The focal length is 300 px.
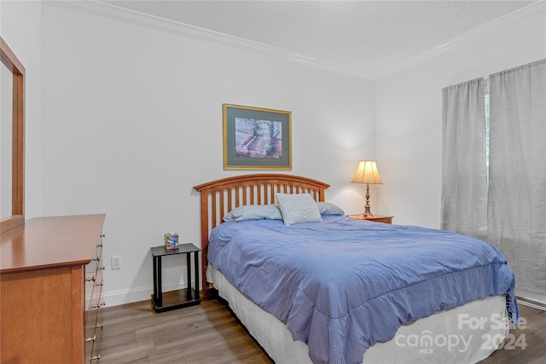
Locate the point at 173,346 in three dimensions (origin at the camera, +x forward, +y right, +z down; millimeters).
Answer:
(2041, -676, 1119)

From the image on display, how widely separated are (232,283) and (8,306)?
1.50 meters

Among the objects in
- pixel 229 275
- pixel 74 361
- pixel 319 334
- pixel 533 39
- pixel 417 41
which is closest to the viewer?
pixel 74 361

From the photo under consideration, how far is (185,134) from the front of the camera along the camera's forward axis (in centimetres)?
307

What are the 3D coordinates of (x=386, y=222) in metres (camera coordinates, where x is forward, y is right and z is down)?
(3.90, 1.48, 0.52)

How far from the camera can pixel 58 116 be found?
2549 millimetres

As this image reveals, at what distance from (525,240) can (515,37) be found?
193 cm

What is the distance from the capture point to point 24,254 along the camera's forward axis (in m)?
1.10

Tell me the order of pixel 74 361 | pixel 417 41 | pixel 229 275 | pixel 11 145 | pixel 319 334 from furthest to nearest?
pixel 417 41 → pixel 229 275 → pixel 11 145 → pixel 319 334 → pixel 74 361

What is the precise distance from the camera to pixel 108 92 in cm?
274

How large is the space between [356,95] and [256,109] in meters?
1.65

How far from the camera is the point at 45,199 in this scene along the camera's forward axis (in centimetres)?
249

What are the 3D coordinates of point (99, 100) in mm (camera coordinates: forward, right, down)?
(2701, -1562, -737)

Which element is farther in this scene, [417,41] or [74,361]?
[417,41]

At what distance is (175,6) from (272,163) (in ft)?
6.04

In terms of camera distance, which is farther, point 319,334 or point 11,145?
point 11,145

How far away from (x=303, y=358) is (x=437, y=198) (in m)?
2.89

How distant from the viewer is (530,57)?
9.11 feet

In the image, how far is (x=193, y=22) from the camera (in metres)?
3.01

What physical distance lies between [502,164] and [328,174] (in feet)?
6.08

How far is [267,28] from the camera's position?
3.13 metres

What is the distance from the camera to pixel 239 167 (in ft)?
11.0

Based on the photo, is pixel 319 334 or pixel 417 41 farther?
pixel 417 41
